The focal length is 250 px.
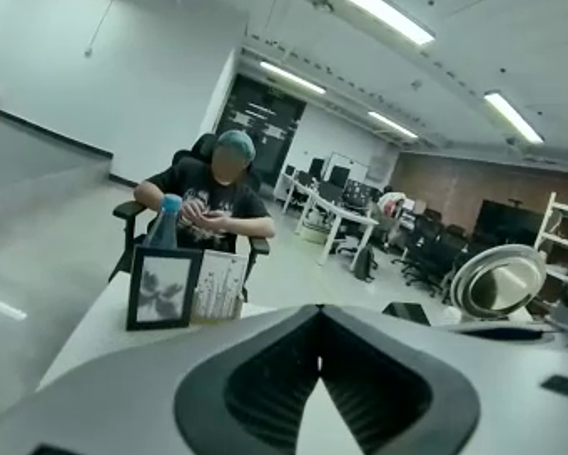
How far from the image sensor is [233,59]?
3.50 m

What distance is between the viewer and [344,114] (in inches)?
178.76

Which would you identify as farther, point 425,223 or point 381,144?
point 381,144

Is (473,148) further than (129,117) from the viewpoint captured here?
Yes

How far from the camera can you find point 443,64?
2256 mm

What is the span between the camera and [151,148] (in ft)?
10.77

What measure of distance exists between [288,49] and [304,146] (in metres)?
1.85

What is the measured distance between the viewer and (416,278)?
383.9 centimetres

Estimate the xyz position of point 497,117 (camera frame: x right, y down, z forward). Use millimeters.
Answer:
(3134, -1545, 2713)

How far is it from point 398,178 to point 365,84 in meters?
2.58

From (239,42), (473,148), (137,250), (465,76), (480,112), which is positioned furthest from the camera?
(473,148)

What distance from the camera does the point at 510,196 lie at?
3.29 metres

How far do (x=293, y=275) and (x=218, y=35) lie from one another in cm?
336.6

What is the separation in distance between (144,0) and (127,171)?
2453 mm

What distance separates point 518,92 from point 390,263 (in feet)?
11.21

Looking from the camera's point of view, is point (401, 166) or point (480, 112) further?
point (401, 166)

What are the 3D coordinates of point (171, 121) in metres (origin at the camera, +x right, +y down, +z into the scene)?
(-1.600, -1.417, 3.216)

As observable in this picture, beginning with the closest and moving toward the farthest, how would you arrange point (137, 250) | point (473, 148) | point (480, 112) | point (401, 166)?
point (137, 250)
point (480, 112)
point (473, 148)
point (401, 166)

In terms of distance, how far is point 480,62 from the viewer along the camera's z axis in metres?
1.87

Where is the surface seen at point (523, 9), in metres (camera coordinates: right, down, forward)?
(1.794, -1.616, 0.953)

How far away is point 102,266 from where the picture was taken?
1811mm

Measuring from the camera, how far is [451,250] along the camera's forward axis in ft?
11.73

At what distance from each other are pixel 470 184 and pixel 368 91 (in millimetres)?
2708
